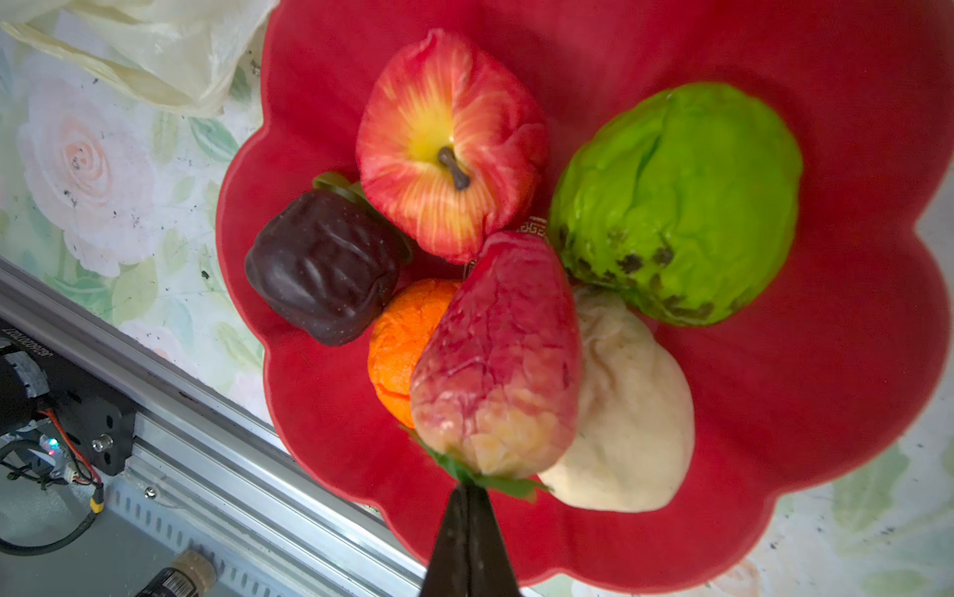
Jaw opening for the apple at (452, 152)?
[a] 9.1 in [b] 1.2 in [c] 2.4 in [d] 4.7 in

[c] 2.4 in

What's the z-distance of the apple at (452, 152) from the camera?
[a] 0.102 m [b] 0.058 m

[a] 0.102 m

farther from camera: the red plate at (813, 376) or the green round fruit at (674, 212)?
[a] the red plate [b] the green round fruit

[a] the red plate

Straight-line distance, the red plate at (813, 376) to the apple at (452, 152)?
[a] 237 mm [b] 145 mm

[b] 145 mm

